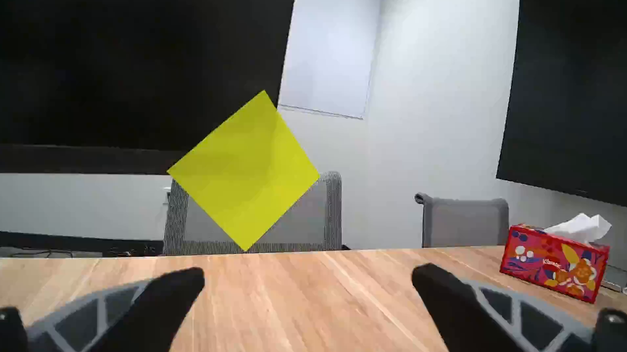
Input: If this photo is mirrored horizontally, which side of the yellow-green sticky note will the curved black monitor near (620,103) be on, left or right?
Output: left
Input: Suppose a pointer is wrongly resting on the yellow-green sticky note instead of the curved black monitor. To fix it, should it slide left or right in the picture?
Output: right
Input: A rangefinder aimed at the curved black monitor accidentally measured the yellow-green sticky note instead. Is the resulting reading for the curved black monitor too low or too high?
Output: too low
